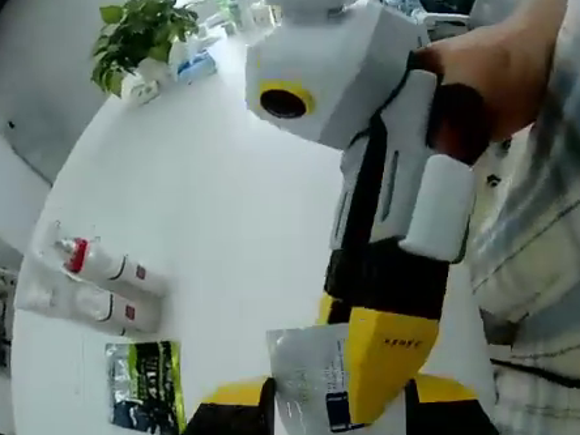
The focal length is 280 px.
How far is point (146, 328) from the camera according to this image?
0.937 feet

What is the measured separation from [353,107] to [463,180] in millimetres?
58

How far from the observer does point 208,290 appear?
0.991 ft

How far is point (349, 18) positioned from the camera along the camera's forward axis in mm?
85

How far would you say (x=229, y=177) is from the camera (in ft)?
1.283

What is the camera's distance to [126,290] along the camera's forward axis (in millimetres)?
271

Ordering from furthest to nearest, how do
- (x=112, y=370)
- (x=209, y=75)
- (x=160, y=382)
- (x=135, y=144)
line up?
(x=209, y=75)
(x=135, y=144)
(x=112, y=370)
(x=160, y=382)

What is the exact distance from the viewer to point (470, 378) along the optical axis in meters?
0.170

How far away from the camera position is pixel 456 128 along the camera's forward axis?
7.7 cm

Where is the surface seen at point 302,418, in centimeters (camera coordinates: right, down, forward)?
(0.2, 8.3, 9.3)

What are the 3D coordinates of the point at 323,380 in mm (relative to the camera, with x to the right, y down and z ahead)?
(11, 64, 95)

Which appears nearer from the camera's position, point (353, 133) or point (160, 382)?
point (353, 133)

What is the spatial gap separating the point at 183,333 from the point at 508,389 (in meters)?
0.336

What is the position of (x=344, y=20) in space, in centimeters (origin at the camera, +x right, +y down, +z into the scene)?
(1.7, -7.7, 8.6)

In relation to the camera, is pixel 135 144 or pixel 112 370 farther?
pixel 135 144

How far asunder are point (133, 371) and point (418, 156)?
37.8 centimetres

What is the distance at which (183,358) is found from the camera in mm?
267

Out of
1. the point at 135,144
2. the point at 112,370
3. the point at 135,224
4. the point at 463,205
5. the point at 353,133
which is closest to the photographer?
the point at 463,205

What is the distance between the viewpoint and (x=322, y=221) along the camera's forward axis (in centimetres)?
30.1

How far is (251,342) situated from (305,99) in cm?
22.9

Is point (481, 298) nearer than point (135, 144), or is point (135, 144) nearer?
point (481, 298)

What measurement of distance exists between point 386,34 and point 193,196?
0.358 meters
